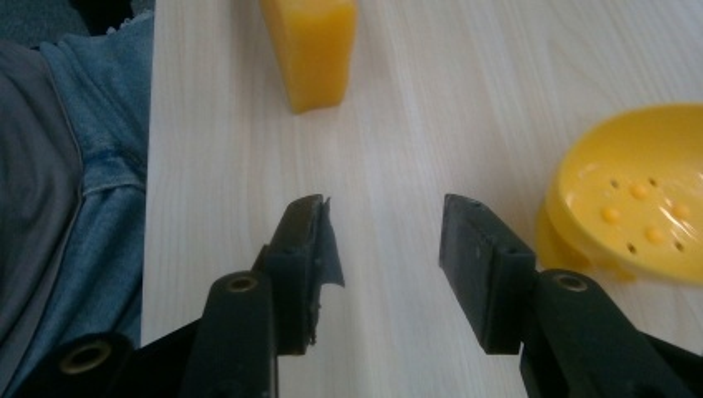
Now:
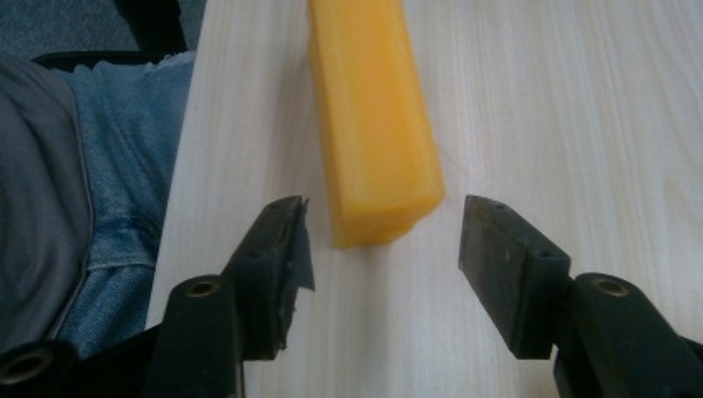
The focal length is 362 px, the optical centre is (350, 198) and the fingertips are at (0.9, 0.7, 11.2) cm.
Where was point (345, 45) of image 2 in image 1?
out of view
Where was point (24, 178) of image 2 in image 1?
[13, 119]
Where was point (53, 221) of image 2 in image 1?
[47, 152]
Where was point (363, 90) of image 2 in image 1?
out of view
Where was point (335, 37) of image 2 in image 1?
out of view
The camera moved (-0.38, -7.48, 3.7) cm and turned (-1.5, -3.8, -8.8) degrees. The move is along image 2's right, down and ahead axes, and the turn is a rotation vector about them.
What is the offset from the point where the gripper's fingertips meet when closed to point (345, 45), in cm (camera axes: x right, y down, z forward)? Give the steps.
In image 1: out of view, so can't triangulate
Estimated depth ≈ 12.4 cm
Right of the camera = (x - centre x) * depth / focal length = (345 - 350) * 12.4 / 362 = -0.2 cm
Down from the camera = (y - centre y) * depth / focal length = (45 - 198) * 12.4 / 362 = -5.2 cm
From the fingertips = (right, down, depth) - fingertips = (-0.2, -5.2, 12.4) - (0.9, 0.7, 11.2) = (-1.1, -5.9, 1.2) cm
Between the fingers? no
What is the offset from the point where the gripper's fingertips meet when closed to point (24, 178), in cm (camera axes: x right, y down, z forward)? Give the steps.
In image 1: (13, 119)
Lens distortion: small
Without the rotation = (13, 119) rotated by (1.5, 3.8, 8.8) degrees = (68, 67)
Parallax in y = 67 - 178 = -111 px
Pixels from centre = 67 - 198 = -131 px
Depth = (focal length * move down - pixels from centre * move ahead) / parallax = (362 * (-7.48) - (-131) * 3.7) / (-111) = (-2707.76 - (-484.7)) / (-111) = -2223.06 / (-111) = 20.0 cm
Right of the camera ≈ -18.3 cm
Down from the camera ≈ -1.1 cm
From the fingertips = (right, down, depth) - fingertips = (-18.3, -1.1, 20.0) - (0.9, 0.7, 11.2) = (-19.2, -1.8, 8.8) cm
Between the fingers? no
